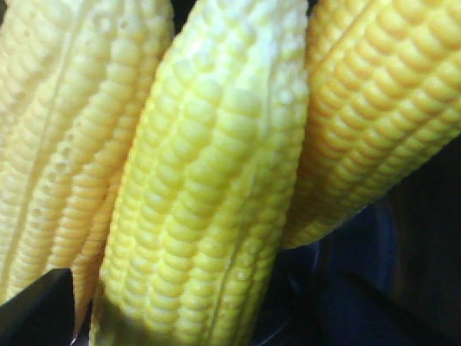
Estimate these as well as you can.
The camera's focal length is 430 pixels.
Q: In the end effector's frame, what's the up/down move from the current aim to the cob at (x=209, y=178)?
A: up: 40 mm
